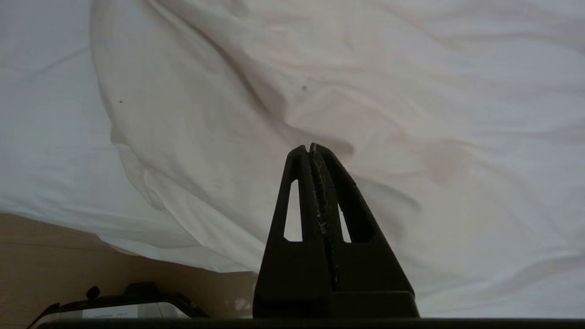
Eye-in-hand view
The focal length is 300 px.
**Question:** Which is the more distant of the spot at column 420, row 232 and the spot at column 86, row 131?
**Answer:** spot at column 86, row 131

**Question:** Distance, the spot at column 358, row 18 to the spot at column 206, row 144 in centimetres? A rough figure will do. Just the number.
**Answer:** 18

**Question:** I'm trying to tell which is farther from the camera, the spot at column 422, row 243 or the spot at column 508, row 113.
**Answer:** spot at column 508, row 113

